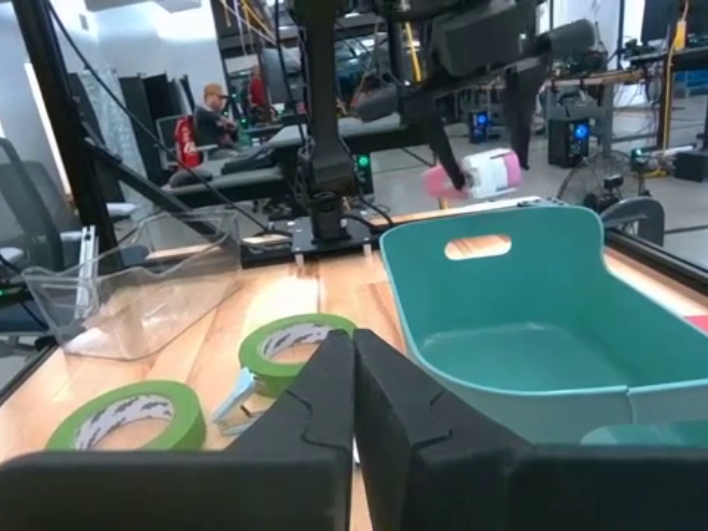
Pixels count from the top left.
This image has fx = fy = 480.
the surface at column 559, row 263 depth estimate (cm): 44.6
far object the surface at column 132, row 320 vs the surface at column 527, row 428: surface at column 132, row 320
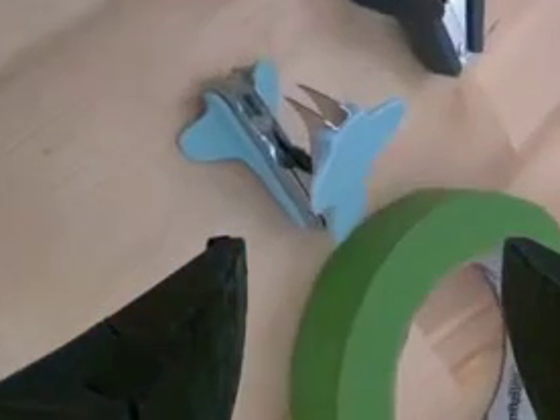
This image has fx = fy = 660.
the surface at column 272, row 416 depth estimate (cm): 20.0
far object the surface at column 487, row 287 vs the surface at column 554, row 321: surface at column 487, row 287
